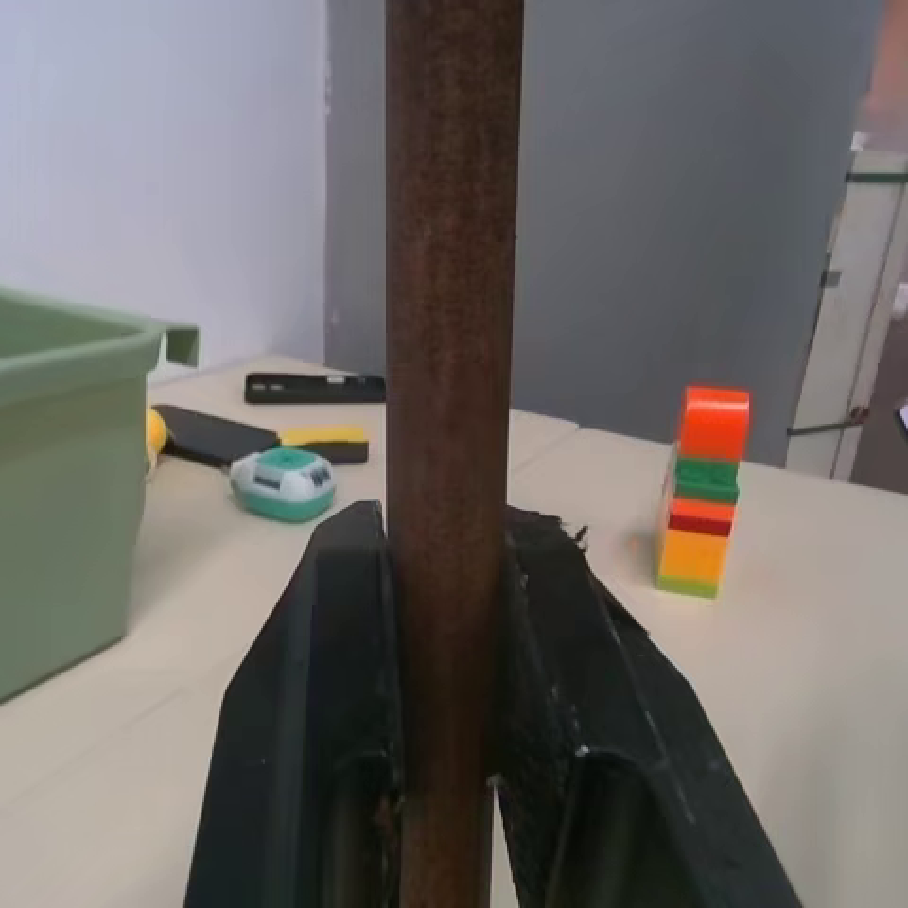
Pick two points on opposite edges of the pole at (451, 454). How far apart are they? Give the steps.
Actual size ~ 1.1 cm
Edges: (388, 454), (506, 454)
Apparent size = 506 - 388 = 118 px
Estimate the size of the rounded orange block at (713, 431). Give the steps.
Actual size ~ 3.6 cm
Edges: (711, 459), (717, 389)
Apparent size = sqrt((717 - 711)**2 + (459 - 389)**2) = 70 px
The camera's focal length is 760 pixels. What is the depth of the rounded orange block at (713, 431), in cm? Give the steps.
Distance from the camera = focal length * actual size / apparent size = 760 * 3.6 / 70 = 39.1 cm
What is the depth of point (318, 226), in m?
0.92
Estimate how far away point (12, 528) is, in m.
0.28
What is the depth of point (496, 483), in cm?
7.3
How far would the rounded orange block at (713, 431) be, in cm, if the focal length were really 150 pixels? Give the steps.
Distance from the camera = focal length * actual size / apparent size = 150 * 3.6 / 70 = 7.7 cm
